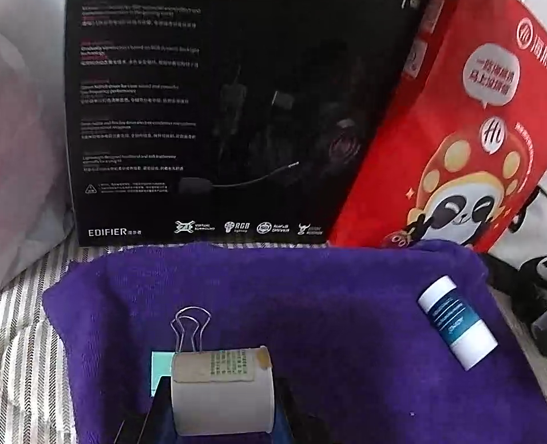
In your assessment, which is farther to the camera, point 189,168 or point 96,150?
point 189,168

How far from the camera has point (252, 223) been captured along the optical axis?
27.3 centimetres

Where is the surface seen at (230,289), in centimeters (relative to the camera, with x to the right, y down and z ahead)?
(-2.8, 4.4, 22.3)

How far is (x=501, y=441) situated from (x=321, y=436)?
0.813 feet

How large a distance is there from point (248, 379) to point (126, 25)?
175 mm

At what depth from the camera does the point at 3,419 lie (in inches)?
5.03

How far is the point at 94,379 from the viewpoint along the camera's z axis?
0.14 metres

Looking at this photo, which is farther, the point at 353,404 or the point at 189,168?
the point at 189,168

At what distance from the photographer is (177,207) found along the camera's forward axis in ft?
0.79

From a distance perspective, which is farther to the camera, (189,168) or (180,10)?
(189,168)

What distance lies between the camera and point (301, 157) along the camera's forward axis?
0.806 feet

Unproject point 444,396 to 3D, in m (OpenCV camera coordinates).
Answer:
(0.136, 0.122, 0.220)

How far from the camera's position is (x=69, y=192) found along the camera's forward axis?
0.22m

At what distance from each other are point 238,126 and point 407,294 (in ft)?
0.64

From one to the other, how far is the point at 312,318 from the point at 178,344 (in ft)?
0.32

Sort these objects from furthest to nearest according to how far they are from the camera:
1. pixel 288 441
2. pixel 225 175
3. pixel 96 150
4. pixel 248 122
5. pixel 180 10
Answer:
pixel 225 175, pixel 248 122, pixel 96 150, pixel 180 10, pixel 288 441

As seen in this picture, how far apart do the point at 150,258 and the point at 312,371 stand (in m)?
0.12

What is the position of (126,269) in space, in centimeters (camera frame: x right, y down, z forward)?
(-8.6, 2.6, 19.2)

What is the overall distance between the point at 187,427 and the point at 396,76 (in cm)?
23.7

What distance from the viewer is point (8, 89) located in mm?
128

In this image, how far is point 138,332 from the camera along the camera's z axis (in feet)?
0.61

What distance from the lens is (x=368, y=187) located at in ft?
0.89

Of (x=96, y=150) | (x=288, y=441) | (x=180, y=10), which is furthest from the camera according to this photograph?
(x=96, y=150)
